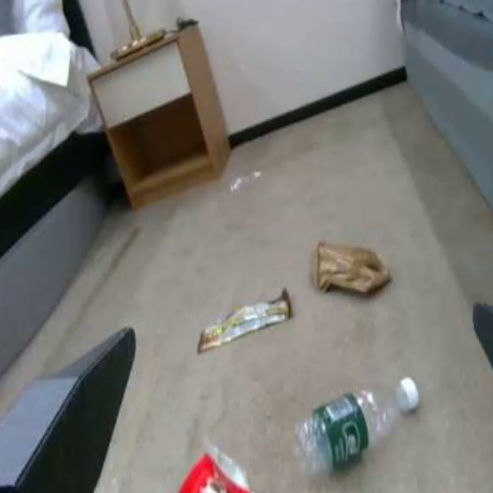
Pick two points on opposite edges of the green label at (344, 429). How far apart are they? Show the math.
Actual size ≈ 5.1 cm
Edges: (327, 437), (365, 422)
Size in the image = √((365 − 327)² + (437 − 422)²) = 41 px
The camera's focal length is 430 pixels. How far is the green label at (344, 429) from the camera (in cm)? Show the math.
Distance = focal length × actual size / size in the image = 430 × 5.1 / 41 = 53.5 cm
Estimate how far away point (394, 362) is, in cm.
67.4
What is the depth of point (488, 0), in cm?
75.0
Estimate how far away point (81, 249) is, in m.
1.549
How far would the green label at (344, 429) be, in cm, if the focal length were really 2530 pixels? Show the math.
Distance = focal length × actual size / size in the image = 2530 × 5.1 / 41 = 314.7 cm
